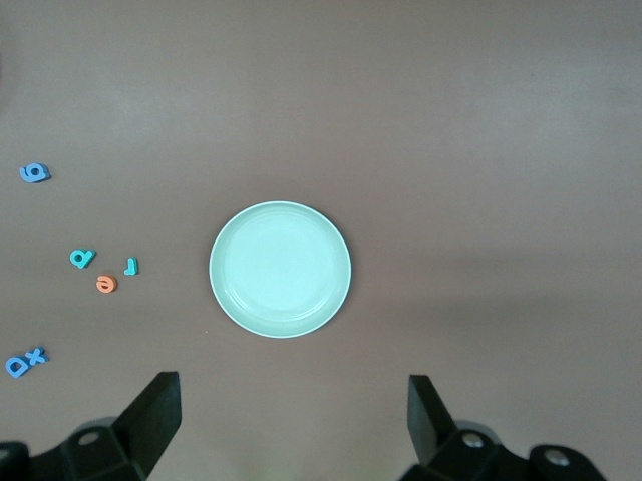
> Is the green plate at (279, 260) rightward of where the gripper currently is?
nope
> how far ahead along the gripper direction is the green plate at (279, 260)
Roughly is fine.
0.40 m
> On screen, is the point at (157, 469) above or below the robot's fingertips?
below
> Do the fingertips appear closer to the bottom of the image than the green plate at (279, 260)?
yep
